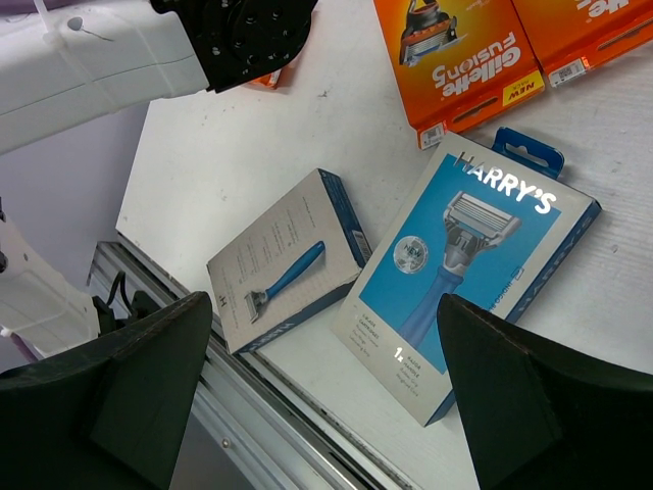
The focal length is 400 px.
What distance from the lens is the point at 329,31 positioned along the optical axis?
437 mm

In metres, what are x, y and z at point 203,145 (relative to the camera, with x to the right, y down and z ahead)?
(-0.172, -0.139, 0.570)

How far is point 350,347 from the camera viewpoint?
33.2 centimetres

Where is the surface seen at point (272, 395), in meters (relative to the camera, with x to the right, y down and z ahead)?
(-0.056, 0.164, 0.433)

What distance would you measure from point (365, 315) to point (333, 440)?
137 millimetres

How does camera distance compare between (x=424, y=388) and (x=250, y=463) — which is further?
(x=250, y=463)

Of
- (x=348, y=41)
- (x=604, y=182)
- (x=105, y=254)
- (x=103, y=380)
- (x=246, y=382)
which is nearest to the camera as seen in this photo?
(x=103, y=380)

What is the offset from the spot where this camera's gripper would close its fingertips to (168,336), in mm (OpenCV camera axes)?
(-40, 7, -39)

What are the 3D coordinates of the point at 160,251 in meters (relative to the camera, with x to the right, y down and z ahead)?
(-0.251, 0.012, 0.615)

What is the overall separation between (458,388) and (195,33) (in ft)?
0.649

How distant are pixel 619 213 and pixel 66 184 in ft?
2.525

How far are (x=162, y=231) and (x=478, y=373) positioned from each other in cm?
58.9

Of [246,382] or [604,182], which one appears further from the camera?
[246,382]

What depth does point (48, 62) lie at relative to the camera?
0.624 feet

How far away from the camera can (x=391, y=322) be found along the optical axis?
31.0cm

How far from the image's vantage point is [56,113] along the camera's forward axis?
0.210m

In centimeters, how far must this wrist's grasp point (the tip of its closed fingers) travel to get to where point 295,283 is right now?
23.4

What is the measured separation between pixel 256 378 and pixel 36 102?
344 mm

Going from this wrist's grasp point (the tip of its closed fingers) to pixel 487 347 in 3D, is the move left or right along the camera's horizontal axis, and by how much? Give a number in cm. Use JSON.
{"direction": "right", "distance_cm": 4.4}

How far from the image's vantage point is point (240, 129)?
519mm

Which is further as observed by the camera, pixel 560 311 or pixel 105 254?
pixel 105 254

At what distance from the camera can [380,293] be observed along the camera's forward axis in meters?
0.320

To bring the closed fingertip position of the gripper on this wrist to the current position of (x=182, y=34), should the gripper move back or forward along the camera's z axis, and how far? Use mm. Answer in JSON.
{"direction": "forward", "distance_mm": 47}

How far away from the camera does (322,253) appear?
1.192ft

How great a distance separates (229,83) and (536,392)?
215 millimetres

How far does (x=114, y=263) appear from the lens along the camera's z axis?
0.704 metres

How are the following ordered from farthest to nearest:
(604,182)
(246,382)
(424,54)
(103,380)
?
(246,382) > (424,54) > (604,182) > (103,380)
